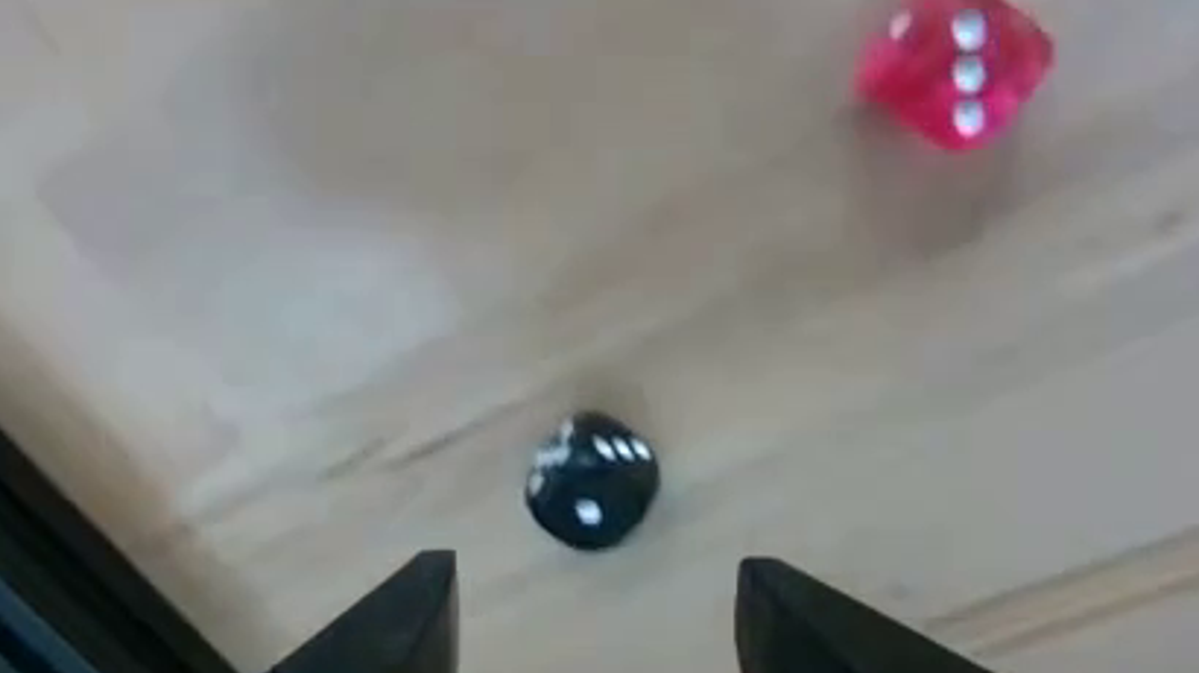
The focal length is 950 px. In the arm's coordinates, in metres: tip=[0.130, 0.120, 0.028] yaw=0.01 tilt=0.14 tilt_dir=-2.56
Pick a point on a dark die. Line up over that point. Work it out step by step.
Dark die: pixel (598, 466)
Spot straight below the gripper: (604, 498)
Offset right in the picture ≈ -0.001 m
Offset up in the picture ≈ 0.005 m
Picture right, in the arm's axes = (cos(yaw), sin(yaw)) = (cos(0.01), sin(0.01)) = (1.000, 0.010)
Picture up, in the arm's axes = (-sin(yaw), cos(yaw)) = (-0.010, 1.000)
Move = offset right × picture right + offset up × picture up = -0.001 × (1.000, 0.010) + 0.005 × (-0.010, 1.000) = (-0.001, 0.005) m
Target = tip + move = (0.130, 0.120) + (-0.001, 0.005) = (0.129, 0.125) m
Distance to move = √((-0.001)² + 0.005²) = 0.005 m
Lined up before moving (within 0.02 m)? 0.005 < 0.02, so yes
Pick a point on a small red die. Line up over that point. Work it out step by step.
Small red die: pixel (960, 57)
Spot straight below the gripper: (604, 498)
Offset right in the picture ≈ 0.035 m
Offset up in the picture ≈ 0.060 m
Picture right, in the arm's axes = (cos(yaw), sin(yaw)) = (cos(0.01), sin(0.01)) = (1.000, 0.010)
Picture up, in the arm's axes = (-sin(yaw), cos(yaw)) = (-0.010, 1.000)
Move = offset right × picture right + offset up × picture up = 0.035 × (1.000, 0.010) + 0.060 × (-0.010, 1.000) = (0.034, 0.060) m
Target = tip + move = (0.130, 0.120) + (0.034, 0.060) = (0.164, 0.180) m
Distance to move = √(0.034² + 0.060²) = 0.069 m
Lined up before moving (within 0.02 m)? 0.069 ≥ 0.02, so no
